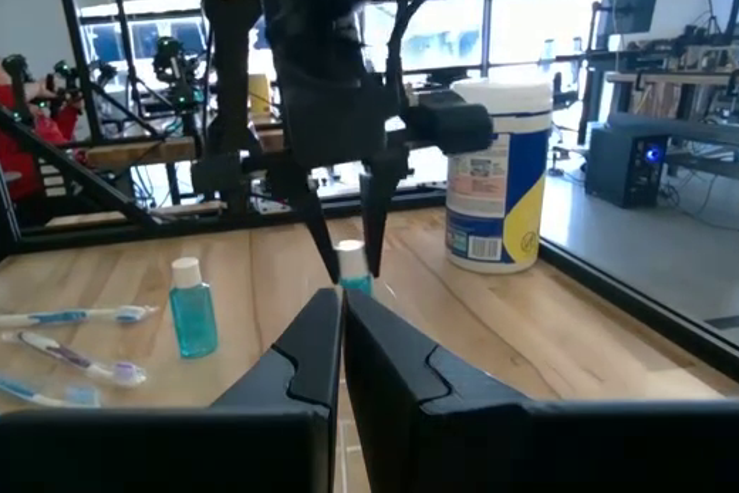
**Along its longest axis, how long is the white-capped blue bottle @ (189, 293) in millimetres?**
Measured along its longest side, the white-capped blue bottle @ (189, 293) is about 92 mm.

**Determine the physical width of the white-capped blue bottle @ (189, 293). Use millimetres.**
The white-capped blue bottle @ (189, 293) measures 34 mm across.

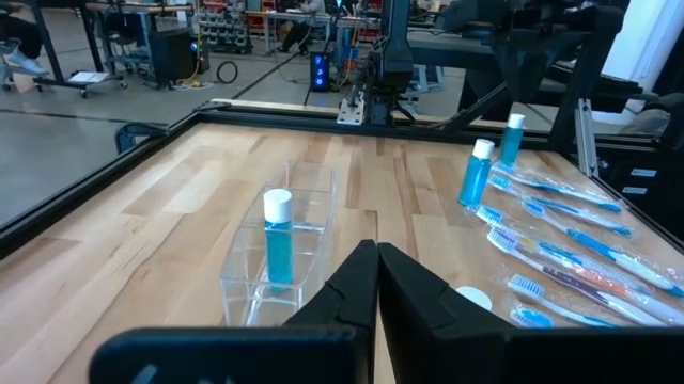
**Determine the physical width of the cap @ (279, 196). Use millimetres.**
The cap @ (279, 196) measures 21 mm across.

